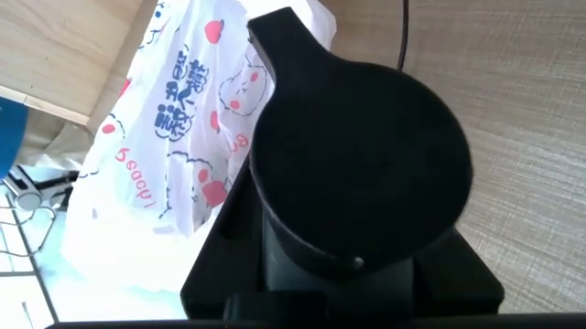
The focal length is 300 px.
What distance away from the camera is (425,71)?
0.869ft

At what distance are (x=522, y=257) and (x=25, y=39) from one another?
0.82 meters

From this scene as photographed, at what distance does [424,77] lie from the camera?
264mm

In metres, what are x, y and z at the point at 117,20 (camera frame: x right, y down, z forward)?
(-0.381, -0.311, 0.650)

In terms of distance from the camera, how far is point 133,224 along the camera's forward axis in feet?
1.10

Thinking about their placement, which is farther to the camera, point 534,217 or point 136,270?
point 136,270

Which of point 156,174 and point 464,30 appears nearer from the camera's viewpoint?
point 464,30

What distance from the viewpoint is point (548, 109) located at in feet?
0.69

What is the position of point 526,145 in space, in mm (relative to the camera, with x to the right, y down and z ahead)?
(168, -11, 210)

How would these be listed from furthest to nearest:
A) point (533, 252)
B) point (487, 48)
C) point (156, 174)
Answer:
point (156, 174), point (487, 48), point (533, 252)

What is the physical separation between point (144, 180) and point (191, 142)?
7.4cm

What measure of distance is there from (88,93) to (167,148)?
1.480 ft

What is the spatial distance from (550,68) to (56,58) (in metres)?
0.79

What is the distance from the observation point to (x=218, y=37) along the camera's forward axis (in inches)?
13.74

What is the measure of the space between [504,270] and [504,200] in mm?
48

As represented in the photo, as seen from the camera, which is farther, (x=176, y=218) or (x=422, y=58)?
(x=176, y=218)

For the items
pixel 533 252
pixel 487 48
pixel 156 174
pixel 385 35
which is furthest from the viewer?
pixel 156 174

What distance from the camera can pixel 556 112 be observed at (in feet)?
0.68

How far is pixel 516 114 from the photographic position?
218 mm

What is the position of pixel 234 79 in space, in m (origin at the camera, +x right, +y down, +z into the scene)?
(-0.068, -0.101, 0.361)

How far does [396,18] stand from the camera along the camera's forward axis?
0.970 feet

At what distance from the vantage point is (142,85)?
32.1 cm

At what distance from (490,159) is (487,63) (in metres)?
0.08
